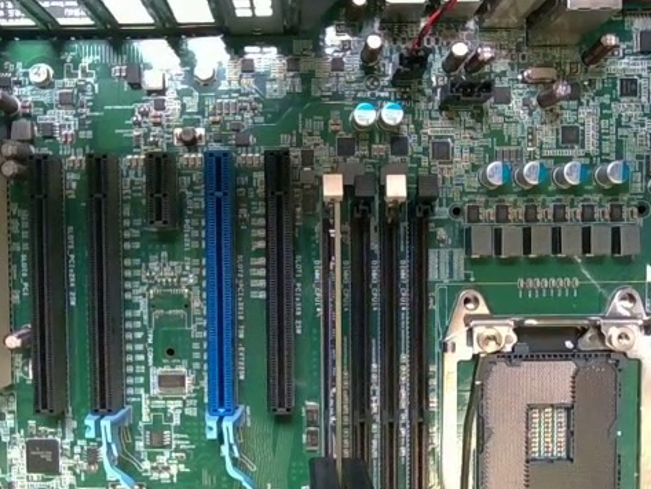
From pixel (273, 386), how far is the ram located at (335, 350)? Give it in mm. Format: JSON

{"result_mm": 25}

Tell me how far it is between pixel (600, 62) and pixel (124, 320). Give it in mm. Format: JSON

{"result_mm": 193}

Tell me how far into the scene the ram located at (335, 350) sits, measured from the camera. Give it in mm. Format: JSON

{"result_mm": 188}

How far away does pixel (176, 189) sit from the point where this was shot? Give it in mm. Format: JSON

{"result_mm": 191}

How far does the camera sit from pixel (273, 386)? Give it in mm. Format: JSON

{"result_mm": 187}

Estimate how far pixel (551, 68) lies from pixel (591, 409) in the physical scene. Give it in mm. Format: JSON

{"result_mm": 122}

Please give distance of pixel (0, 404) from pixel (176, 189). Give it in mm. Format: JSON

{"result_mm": 101}

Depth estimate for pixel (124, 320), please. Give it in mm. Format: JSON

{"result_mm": 189}

